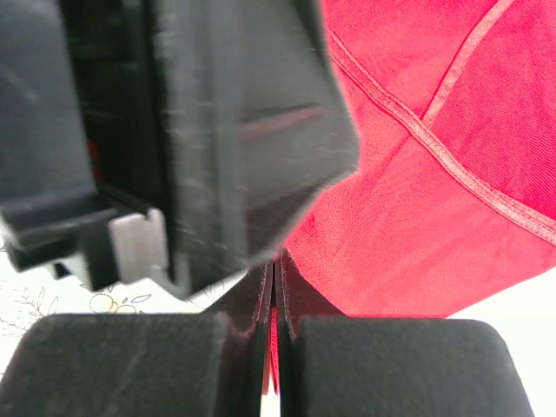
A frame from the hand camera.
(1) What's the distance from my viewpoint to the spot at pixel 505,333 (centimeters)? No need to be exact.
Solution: About 26 centimeters.
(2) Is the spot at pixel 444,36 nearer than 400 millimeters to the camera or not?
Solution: Yes.
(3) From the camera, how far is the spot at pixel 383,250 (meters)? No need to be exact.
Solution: About 0.19 meters.
